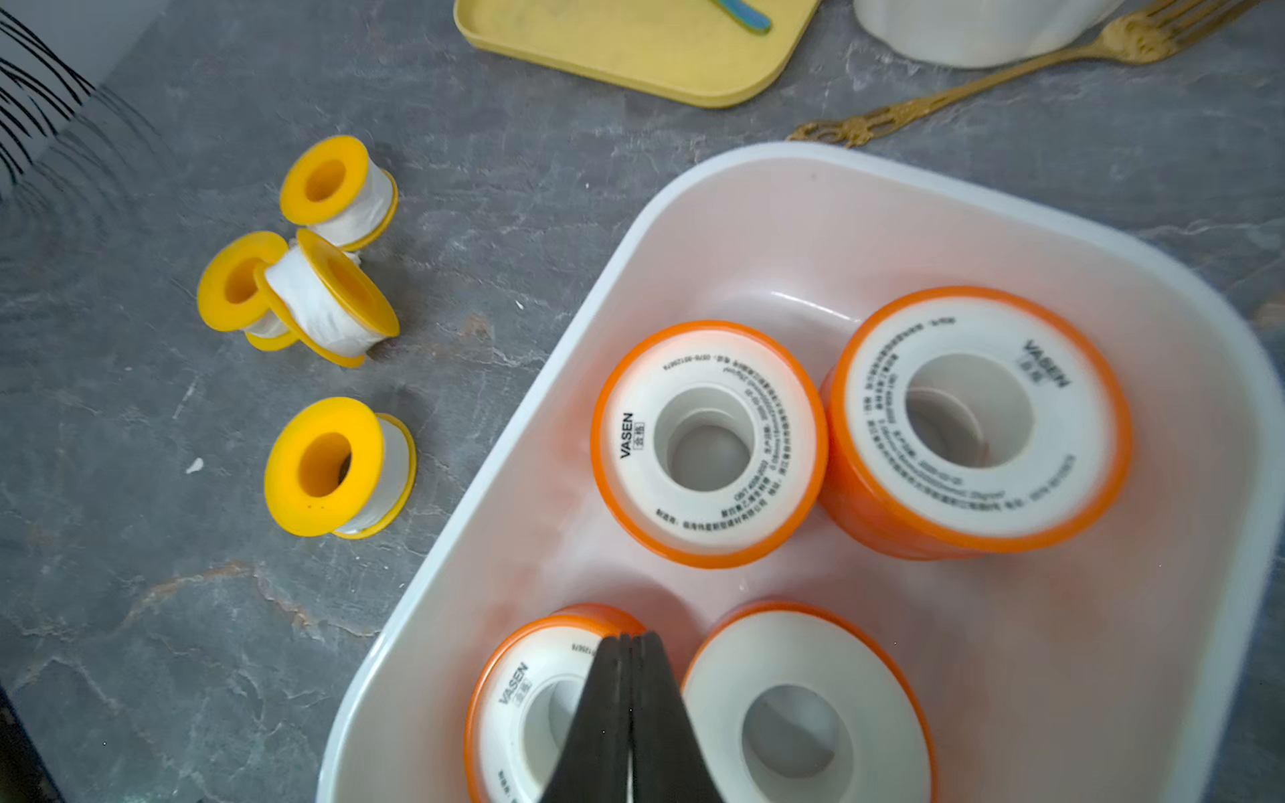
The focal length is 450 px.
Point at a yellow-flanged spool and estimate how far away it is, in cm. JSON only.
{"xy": [341, 461], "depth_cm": 21.6}
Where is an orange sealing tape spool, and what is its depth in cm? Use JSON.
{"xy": [974, 399], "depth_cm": 13.1}
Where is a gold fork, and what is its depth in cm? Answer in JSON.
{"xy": [1158, 31], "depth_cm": 19.2}
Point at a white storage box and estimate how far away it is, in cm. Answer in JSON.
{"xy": [1068, 654], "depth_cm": 13.5}
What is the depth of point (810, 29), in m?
0.237
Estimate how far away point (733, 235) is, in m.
0.167
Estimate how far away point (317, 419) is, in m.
0.206
